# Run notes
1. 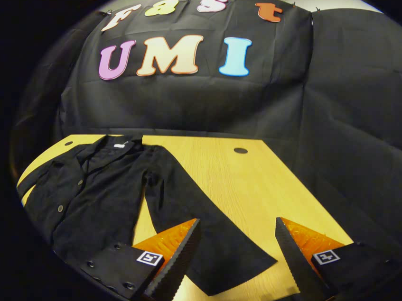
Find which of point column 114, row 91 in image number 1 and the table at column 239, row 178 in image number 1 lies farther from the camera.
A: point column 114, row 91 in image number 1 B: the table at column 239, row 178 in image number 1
A: point column 114, row 91 in image number 1
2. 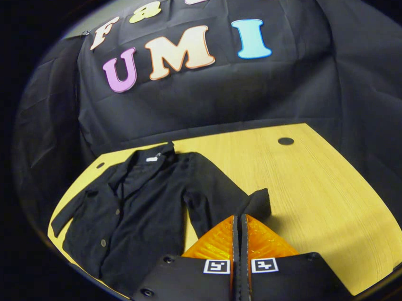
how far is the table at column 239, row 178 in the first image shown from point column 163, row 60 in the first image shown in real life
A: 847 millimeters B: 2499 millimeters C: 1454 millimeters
A: 847 millimeters
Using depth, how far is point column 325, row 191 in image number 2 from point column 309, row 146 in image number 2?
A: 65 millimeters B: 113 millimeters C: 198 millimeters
C: 198 millimeters
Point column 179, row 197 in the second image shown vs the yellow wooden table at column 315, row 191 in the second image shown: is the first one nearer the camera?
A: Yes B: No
B: No
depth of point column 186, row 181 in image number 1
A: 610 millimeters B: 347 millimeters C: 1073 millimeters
B: 347 millimeters
